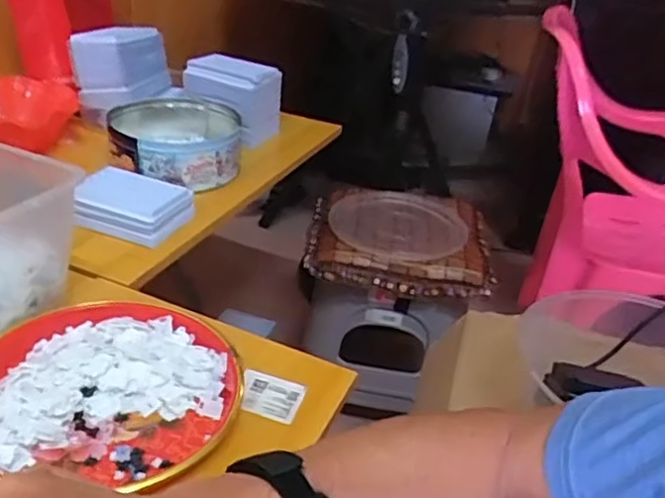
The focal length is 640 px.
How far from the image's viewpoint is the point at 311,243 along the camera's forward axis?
1.10 metres

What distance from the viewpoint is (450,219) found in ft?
3.75

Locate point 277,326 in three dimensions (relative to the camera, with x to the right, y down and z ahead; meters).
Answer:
(-0.125, 0.176, 1.454)

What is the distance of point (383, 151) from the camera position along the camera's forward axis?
203.0 centimetres

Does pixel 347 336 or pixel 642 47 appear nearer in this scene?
pixel 347 336

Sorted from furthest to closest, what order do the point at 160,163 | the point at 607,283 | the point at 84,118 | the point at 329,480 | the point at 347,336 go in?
the point at 607,283 > the point at 347,336 > the point at 84,118 > the point at 160,163 > the point at 329,480

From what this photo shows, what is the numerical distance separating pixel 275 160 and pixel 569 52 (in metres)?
0.55

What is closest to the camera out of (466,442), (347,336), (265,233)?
(466,442)

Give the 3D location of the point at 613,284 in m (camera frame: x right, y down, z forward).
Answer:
(0.525, 0.068, 1.249)

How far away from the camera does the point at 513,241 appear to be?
6.086ft

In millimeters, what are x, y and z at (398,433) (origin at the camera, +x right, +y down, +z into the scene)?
(40, 112, 392)

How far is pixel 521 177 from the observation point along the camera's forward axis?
2129mm

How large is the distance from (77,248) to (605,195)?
1172 millimetres

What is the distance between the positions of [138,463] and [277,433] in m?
0.11

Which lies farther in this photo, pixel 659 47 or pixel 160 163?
pixel 659 47

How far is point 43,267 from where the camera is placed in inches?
22.64

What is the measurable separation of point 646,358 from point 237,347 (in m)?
0.47

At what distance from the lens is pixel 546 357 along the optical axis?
735 millimetres

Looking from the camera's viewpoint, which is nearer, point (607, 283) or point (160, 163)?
point (160, 163)

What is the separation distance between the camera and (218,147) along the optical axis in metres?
0.85

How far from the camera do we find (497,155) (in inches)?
82.36

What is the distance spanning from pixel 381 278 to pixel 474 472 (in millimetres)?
655

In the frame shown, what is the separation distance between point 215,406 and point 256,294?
1.18 metres
